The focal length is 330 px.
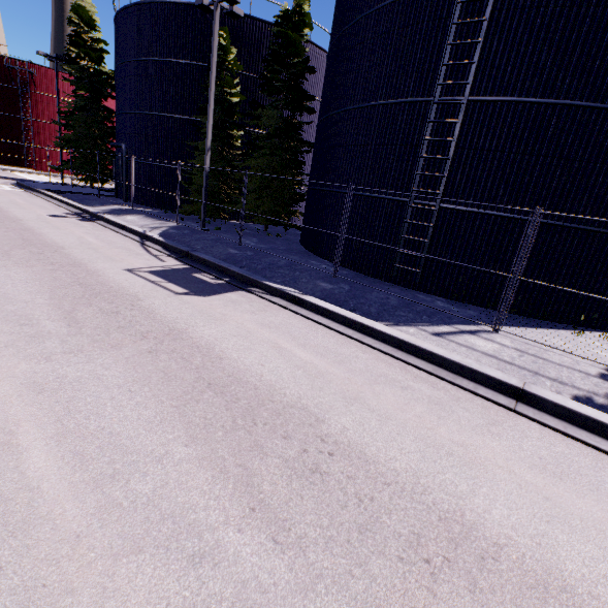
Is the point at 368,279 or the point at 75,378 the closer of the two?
the point at 75,378

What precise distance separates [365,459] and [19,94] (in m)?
56.6

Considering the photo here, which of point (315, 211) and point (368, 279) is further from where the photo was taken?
point (315, 211)

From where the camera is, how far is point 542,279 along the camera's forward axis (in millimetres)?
10063

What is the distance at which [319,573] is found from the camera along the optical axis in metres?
2.58

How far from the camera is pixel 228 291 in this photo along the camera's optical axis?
868 centimetres

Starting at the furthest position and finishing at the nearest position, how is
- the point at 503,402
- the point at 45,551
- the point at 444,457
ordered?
the point at 503,402 → the point at 444,457 → the point at 45,551

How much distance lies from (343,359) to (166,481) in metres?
3.55

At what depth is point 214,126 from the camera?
2011cm

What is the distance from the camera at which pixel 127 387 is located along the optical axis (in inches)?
171

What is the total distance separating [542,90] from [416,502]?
36.2ft

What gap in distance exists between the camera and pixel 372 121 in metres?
11.8

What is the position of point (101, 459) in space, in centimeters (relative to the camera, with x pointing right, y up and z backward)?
(-195, -150, -325)

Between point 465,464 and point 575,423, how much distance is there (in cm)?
246

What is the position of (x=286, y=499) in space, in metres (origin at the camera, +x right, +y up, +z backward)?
(-0.16, -1.82, -3.15)

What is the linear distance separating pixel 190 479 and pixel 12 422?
203cm

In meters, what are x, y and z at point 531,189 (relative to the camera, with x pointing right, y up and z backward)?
(6.66, 3.37, -9.49)

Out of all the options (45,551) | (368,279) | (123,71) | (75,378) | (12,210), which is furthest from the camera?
(123,71)

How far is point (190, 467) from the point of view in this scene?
3326 millimetres

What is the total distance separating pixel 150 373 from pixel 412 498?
3.67m

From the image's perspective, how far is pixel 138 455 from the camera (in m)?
3.36

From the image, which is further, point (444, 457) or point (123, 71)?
point (123, 71)

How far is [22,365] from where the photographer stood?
4.44 metres
